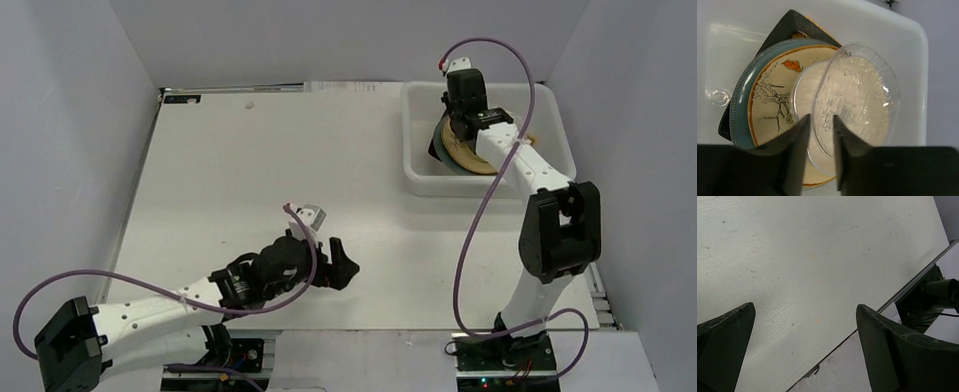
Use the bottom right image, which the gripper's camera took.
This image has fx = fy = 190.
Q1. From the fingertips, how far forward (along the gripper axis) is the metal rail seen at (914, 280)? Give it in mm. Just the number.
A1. 191

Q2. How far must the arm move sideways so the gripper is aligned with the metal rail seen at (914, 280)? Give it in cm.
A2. 23.4 right

